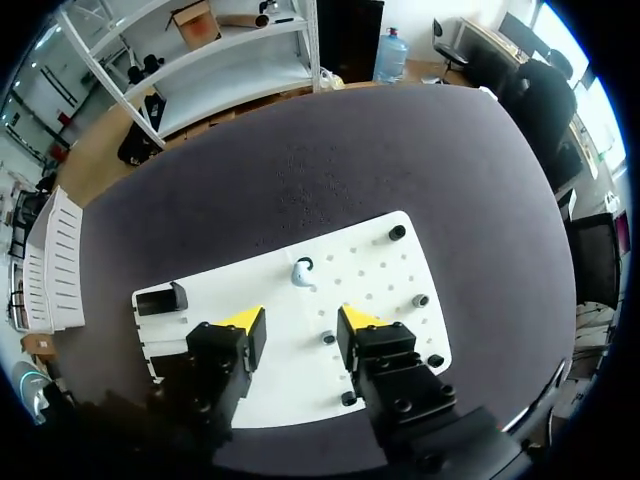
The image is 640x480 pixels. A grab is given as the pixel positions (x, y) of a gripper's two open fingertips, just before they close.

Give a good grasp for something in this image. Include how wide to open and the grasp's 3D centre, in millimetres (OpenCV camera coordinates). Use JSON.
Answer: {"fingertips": [[281, 287], [323, 268]], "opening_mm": 35, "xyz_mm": [-4, 34, 157]}

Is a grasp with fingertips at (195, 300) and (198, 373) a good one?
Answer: No

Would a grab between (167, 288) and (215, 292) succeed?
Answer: Yes

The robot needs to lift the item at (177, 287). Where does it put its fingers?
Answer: [[190, 334], [191, 257]]

